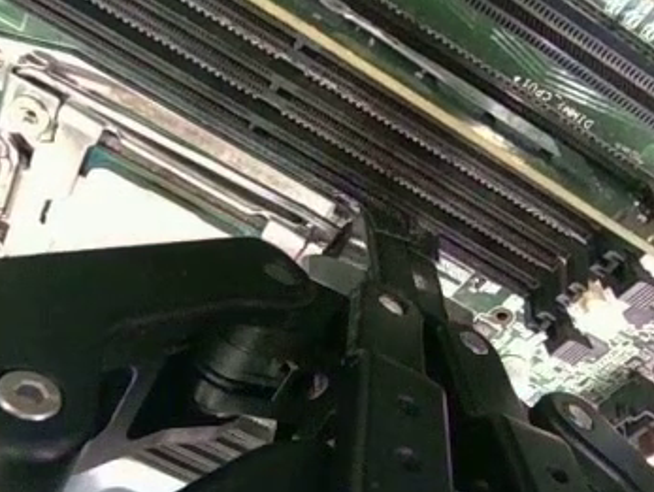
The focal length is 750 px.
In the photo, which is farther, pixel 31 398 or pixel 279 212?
pixel 279 212

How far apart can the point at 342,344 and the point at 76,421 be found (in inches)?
1.92

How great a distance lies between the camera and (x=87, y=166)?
163 millimetres

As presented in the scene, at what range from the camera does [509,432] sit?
0.314 feet

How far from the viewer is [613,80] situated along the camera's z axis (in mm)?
128

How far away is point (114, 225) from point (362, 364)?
0.096 meters

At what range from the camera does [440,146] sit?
5.86 inches

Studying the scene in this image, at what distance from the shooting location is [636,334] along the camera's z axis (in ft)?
0.567

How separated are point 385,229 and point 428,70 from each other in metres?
0.031

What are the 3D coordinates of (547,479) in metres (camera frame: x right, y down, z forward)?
(0.026, 0.028, 0.087)

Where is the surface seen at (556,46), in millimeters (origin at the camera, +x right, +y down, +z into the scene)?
(38, -33, 126)

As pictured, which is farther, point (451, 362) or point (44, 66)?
point (44, 66)

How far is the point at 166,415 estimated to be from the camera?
0.100 m

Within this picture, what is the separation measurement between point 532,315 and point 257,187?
0.067 meters

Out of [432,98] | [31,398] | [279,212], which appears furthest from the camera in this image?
[279,212]

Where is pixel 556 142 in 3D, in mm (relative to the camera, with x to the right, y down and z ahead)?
(45, -20, 147)

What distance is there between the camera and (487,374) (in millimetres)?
115

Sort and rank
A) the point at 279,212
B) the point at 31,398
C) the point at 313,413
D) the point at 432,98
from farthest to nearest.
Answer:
the point at 279,212
the point at 432,98
the point at 313,413
the point at 31,398

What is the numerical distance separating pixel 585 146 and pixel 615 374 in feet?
0.213

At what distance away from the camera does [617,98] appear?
0.427ft

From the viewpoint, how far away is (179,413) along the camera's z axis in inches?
4.01

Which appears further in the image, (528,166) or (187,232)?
(187,232)

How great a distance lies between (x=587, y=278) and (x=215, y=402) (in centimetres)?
8.4
